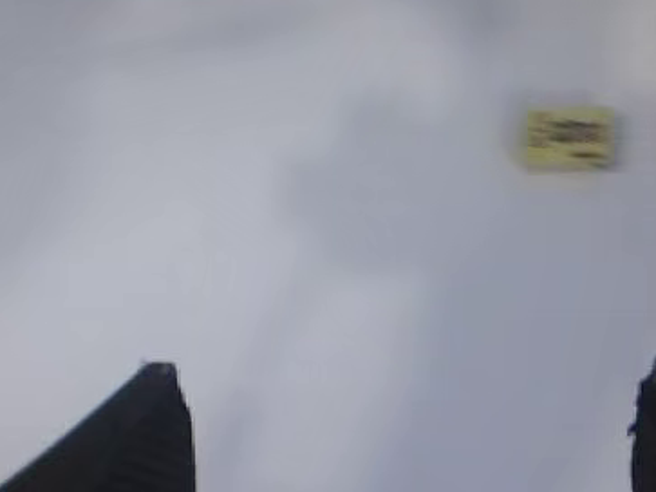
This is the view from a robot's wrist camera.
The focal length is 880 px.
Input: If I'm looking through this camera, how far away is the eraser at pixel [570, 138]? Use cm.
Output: 31.1 centimeters.
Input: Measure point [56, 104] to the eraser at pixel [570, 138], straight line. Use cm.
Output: 20.1 centimeters.
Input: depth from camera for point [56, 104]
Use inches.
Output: 14.3 inches.
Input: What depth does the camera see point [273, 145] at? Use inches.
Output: 13.5 inches.
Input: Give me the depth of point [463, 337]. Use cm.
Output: 31.8 centimeters.
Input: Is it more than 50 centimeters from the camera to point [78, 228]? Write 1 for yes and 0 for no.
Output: 0
